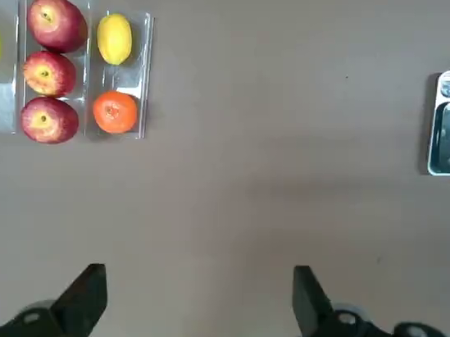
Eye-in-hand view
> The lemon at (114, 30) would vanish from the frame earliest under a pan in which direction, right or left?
right
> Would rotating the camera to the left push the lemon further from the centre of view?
no
